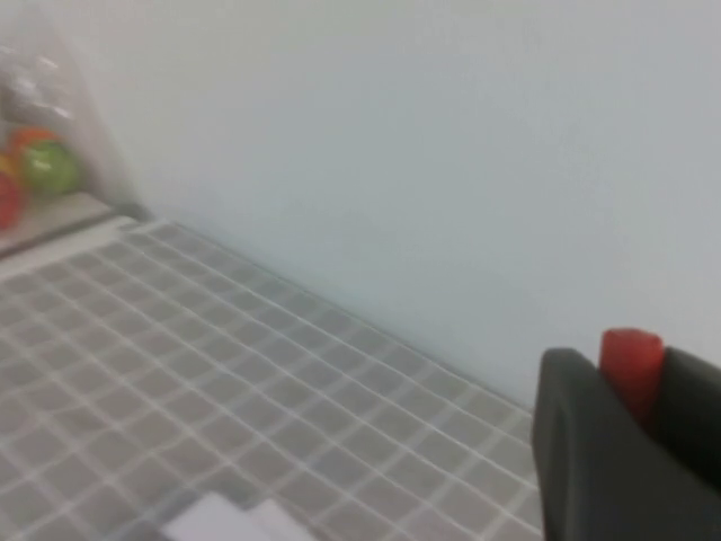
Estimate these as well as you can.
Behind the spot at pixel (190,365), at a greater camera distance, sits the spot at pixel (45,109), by 35.0 centimetres.
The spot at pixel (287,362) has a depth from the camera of 67.7 centimetres.
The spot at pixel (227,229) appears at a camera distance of 83.7 centimetres.
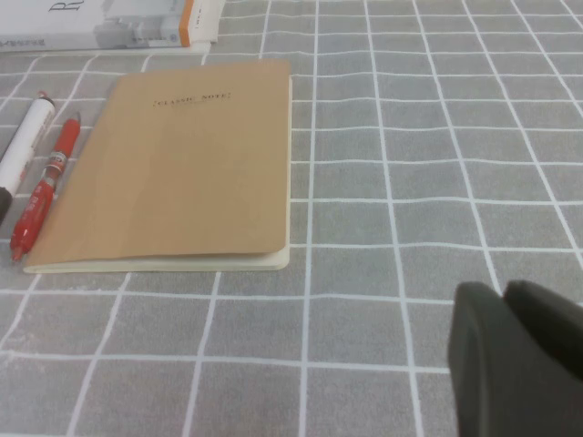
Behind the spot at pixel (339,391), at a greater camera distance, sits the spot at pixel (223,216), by 7.0 centimetres.
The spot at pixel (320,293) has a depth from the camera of 27.8 centimetres.
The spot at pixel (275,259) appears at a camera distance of 29.0 centimetres.
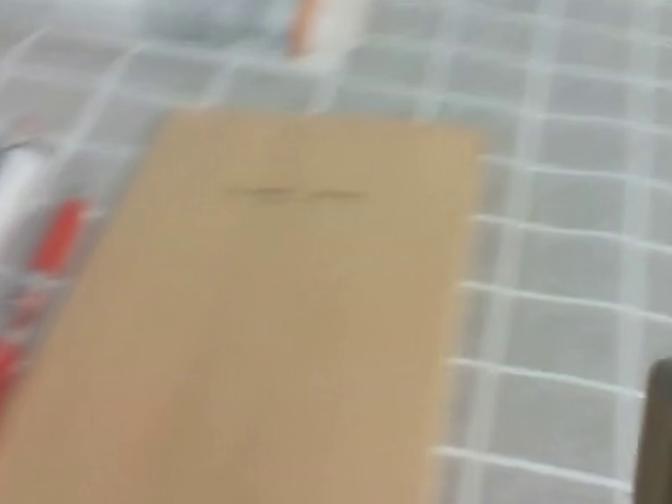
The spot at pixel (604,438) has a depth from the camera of 34.0 centimetres.
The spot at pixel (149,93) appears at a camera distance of 46.7 centimetres.
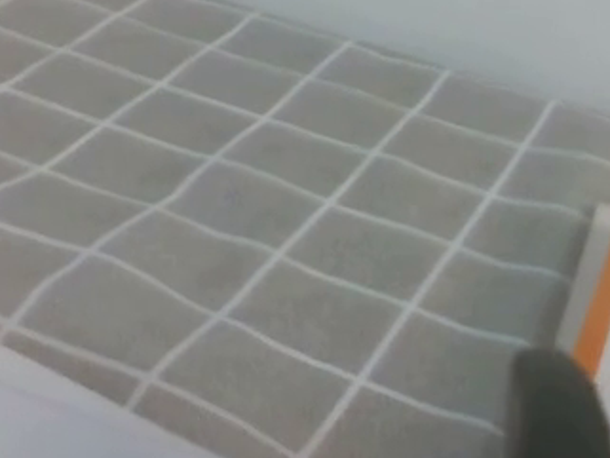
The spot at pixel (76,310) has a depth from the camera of 34.9 centimetres.
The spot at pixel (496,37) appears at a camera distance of 48.8 centimetres.
